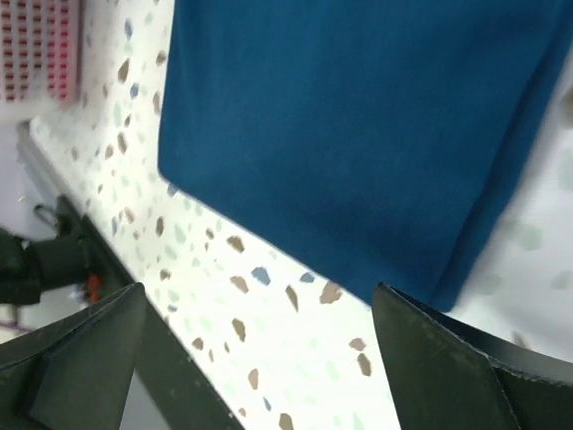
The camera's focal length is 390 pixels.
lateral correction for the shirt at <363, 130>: right
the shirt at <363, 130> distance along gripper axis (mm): 76
